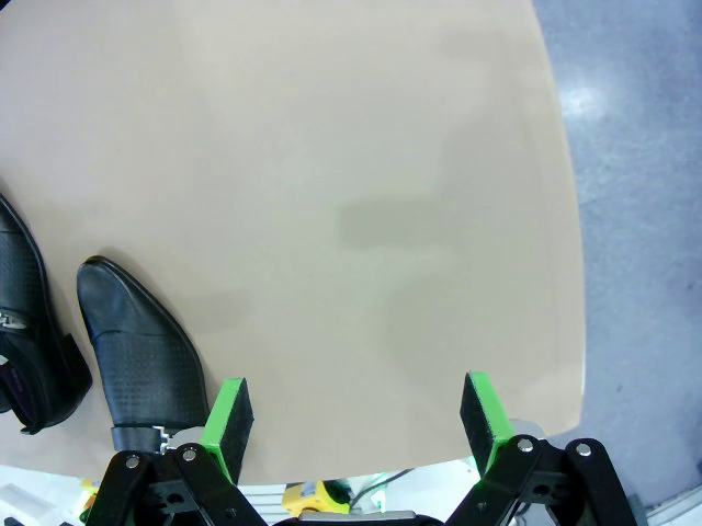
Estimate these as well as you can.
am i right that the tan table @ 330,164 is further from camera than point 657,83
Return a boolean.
false

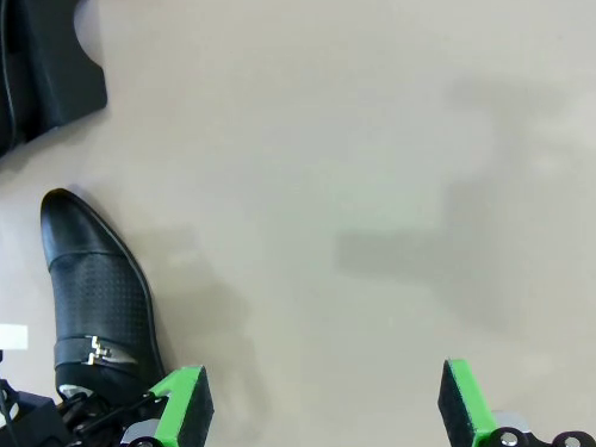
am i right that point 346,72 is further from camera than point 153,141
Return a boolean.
false

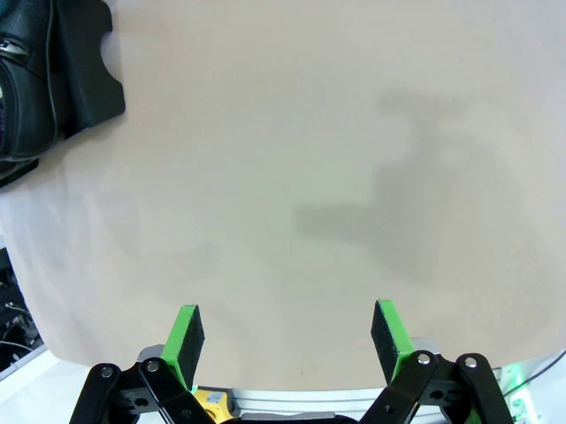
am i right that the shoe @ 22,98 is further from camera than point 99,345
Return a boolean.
false

